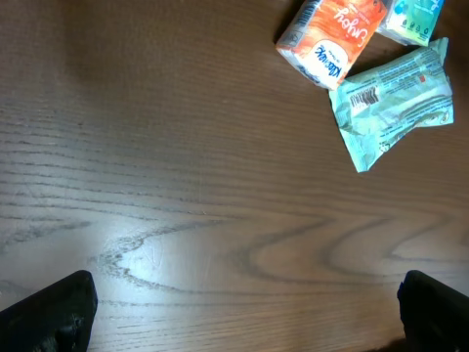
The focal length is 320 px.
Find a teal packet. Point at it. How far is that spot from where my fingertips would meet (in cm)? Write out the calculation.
Where the fingertips would meet: pixel (241, 289), depth ~ 9.5 cm
Teal packet: pixel (393, 99), depth ~ 26.0 cm
Ahead = object depth - fingertip depth = 26.0 - 9.5 = 16.5 cm
Right of the fingertips ~ 12.3 cm
Down from the fingertips ~ -9.8 cm
Straight-line distance = sqrt(ahead**2 + right**2 + down**2) = sqrt(16.5**2 + 12.3**2 + (-9.8)**2) = 22.8 cm
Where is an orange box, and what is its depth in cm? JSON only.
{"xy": [327, 34], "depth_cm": 21.8}
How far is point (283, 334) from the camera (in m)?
0.351
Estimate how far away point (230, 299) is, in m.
0.303
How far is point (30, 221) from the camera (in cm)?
21.3
